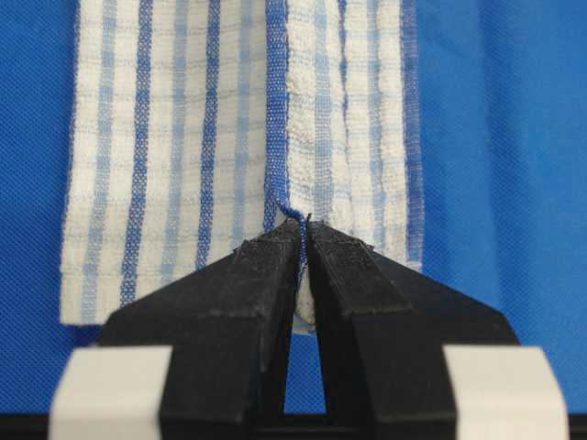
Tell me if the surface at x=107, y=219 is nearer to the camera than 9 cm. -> No.
